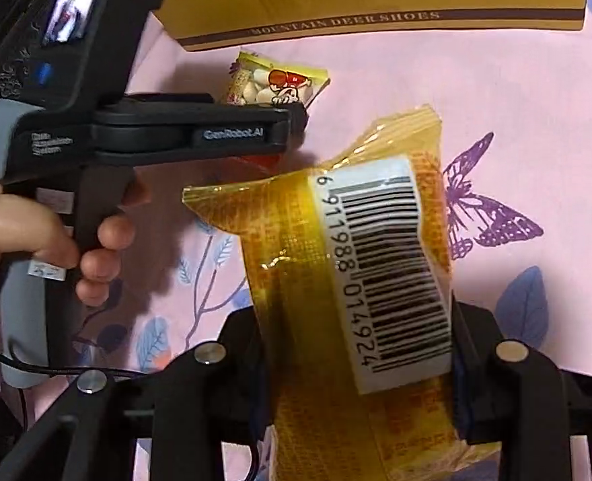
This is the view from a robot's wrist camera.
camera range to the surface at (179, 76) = 33.4 cm
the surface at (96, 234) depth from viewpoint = 18.2 cm
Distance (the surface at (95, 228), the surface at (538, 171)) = 21.5 cm
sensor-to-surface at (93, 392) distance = 7.3 cm
